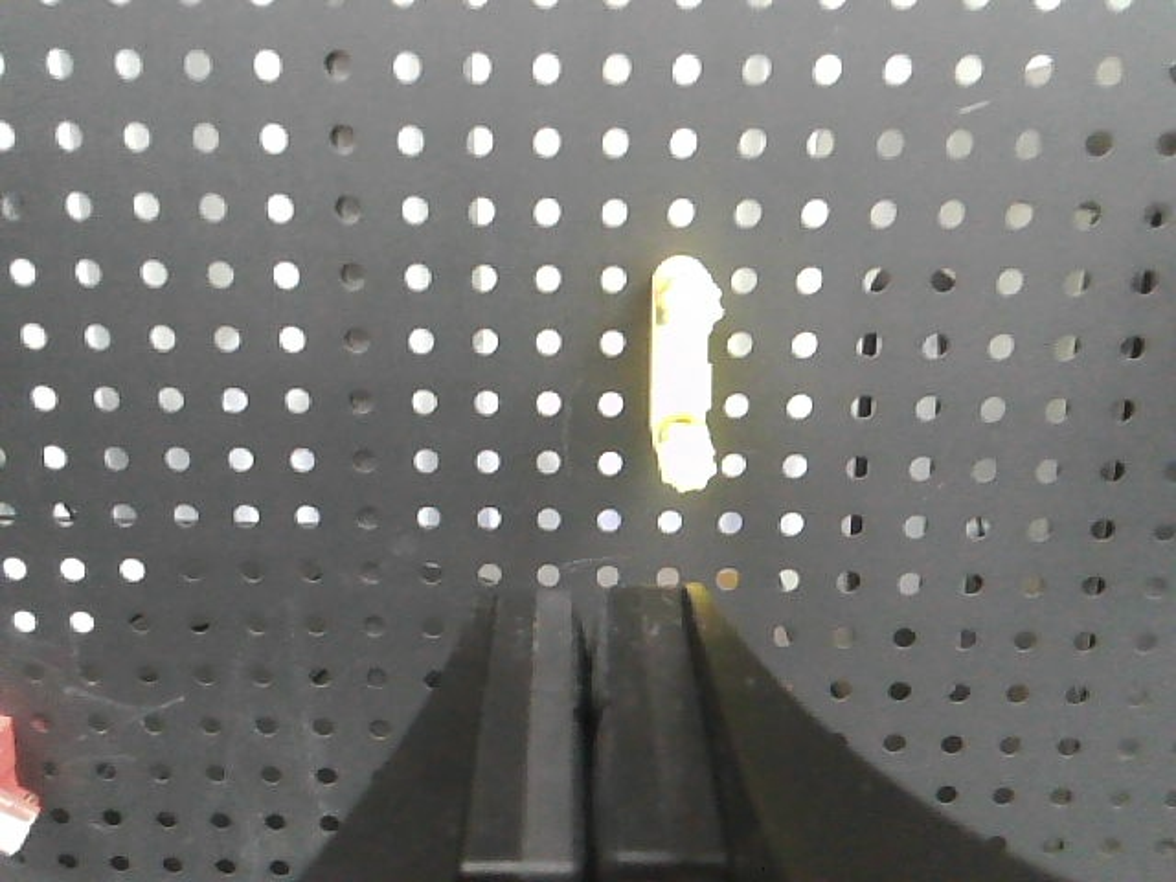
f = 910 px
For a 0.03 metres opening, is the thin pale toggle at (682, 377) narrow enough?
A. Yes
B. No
A. Yes

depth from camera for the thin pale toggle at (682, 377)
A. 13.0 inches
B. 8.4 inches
B. 8.4 inches

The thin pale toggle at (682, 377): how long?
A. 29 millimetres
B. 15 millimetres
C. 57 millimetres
C. 57 millimetres

